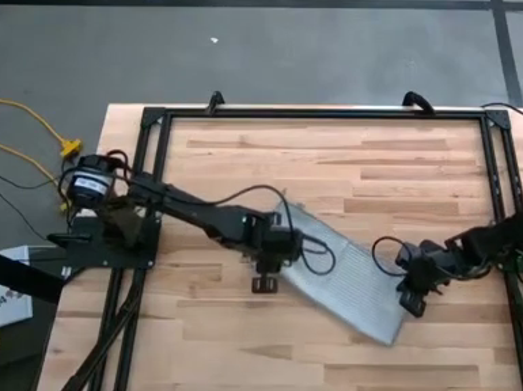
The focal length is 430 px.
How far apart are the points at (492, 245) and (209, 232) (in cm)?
51.5
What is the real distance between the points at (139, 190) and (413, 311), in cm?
57.7
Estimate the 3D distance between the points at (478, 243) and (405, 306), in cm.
20.1
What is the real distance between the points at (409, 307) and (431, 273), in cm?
11.7
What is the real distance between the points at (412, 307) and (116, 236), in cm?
62.2
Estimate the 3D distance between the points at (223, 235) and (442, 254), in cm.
41.5
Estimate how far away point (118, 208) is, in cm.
69.0
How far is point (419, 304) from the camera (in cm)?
88.5
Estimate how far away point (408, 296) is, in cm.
88.4
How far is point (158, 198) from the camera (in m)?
0.695
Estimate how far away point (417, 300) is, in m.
0.889
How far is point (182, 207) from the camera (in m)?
0.726
